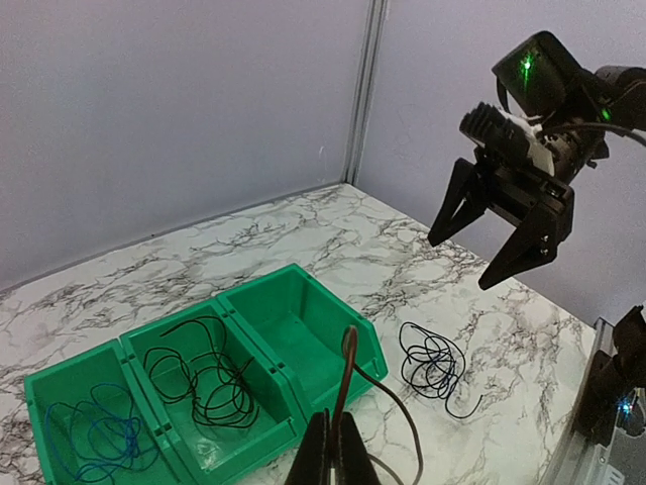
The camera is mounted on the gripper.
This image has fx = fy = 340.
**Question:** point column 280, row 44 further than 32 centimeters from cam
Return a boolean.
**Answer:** True

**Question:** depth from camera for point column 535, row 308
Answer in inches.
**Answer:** About 21.5 inches.

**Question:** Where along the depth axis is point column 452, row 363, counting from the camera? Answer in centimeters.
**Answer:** About 43.1 centimeters.

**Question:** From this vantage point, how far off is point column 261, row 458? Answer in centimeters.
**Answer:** About 26.8 centimeters.

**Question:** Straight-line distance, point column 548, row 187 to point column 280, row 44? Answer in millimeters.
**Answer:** About 586 millimeters.

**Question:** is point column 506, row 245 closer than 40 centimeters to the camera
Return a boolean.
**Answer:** True

